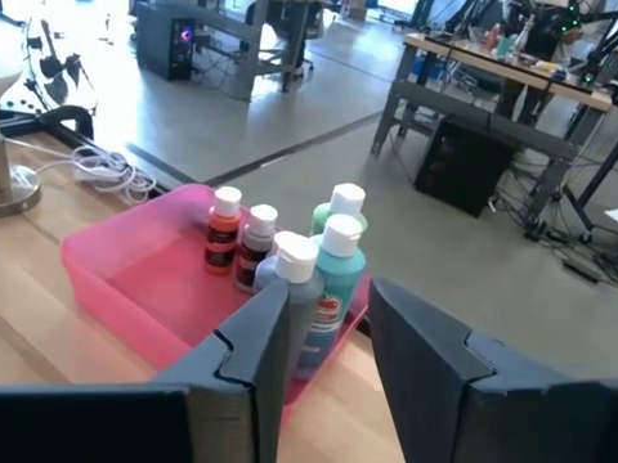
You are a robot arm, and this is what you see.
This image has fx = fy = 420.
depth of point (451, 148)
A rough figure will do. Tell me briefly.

The camera is 2.5 meters from point (451, 148).

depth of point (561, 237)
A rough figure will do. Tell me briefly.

The camera is 2.6 meters from point (561, 237).

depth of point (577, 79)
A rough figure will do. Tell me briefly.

The camera is 2.5 meters from point (577, 79).

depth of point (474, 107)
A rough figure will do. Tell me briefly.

The camera is 2.5 meters from point (474, 107).

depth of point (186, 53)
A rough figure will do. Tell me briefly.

The camera is 3.4 meters from point (186, 53).

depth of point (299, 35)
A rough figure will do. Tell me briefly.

The camera is 3.5 meters from point (299, 35).

